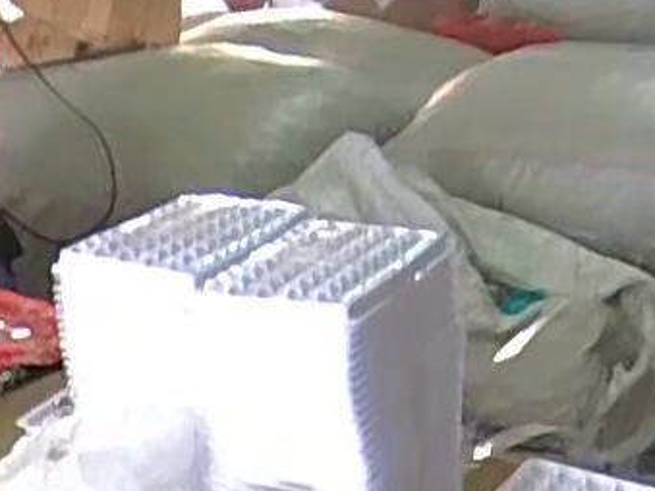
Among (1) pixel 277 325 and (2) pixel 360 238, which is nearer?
(1) pixel 277 325

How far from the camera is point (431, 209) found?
205.3 cm

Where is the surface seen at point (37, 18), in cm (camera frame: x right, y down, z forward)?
(-67.8, -53.1, 270.5)

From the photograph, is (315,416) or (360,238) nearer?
(315,416)

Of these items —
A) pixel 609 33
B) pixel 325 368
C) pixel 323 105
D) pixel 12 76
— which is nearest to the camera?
pixel 325 368

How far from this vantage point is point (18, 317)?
949 mm

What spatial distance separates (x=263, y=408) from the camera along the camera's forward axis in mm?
562

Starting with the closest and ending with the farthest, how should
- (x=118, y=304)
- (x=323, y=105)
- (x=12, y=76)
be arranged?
(x=118, y=304) → (x=12, y=76) → (x=323, y=105)

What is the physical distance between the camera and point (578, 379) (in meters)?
1.679

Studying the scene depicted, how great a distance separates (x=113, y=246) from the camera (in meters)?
0.616

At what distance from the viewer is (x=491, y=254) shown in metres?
2.034

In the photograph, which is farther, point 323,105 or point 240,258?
point 323,105

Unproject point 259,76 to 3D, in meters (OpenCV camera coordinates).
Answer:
(-0.147, -0.367, 2.528)

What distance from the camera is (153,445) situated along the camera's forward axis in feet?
1.918

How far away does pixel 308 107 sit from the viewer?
2522 mm

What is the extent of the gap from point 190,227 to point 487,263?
1400 millimetres

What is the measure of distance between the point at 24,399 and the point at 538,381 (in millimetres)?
989

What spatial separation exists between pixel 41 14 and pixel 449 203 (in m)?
1.131

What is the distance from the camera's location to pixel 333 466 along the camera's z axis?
21.55 inches

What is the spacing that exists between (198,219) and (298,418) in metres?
0.145

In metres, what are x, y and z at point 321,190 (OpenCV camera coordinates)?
(-0.009, -0.086, 1.823)

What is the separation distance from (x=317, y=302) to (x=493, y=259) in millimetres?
1506

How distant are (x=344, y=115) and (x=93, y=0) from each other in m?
0.637
